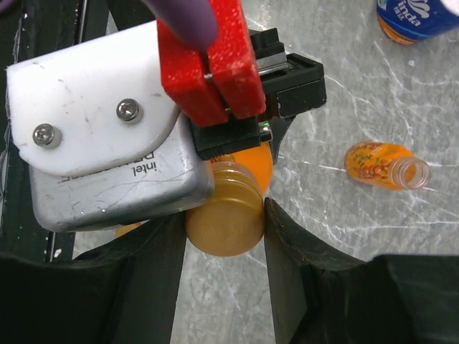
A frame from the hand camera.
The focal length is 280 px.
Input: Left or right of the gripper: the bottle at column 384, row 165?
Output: Right.
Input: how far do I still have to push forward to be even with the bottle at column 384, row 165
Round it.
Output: 15 cm.
